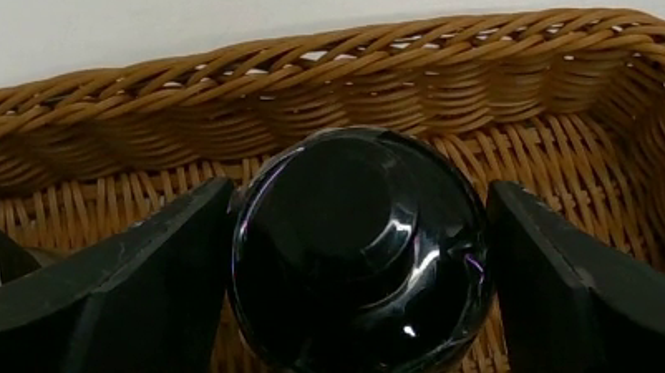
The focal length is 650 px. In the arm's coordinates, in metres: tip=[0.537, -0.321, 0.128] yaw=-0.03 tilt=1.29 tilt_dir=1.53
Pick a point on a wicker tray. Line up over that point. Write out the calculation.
Wicker tray: at (594, 106)
Going straight down, the gripper lands at: (360, 195)
Error right in the image ≈ 0.091 m
Error up in the image ≈ 0.062 m
Image right, in the arm's axes = (cos(yaw), sin(yaw)) = (cos(-0.03), sin(-0.03)) = (1.000, -0.030)
Image up, in the arm's axes = (-sin(yaw), cos(yaw)) = (0.030, 1.000)
Move = error right * image right + error up * image up = 0.091 * (1.000, -0.030) + 0.062 * (0.030, 1.000) = (0.093, 0.059) m
Goal = tip + move = (0.537, -0.321) + (0.093, 0.059) = (0.630, -0.262) m
Distance to move = sqrt(0.093^2 + 0.059^2) = 0.110 m
Already lined up (within 0.02 m)? 0.110 >= 0.02, so no
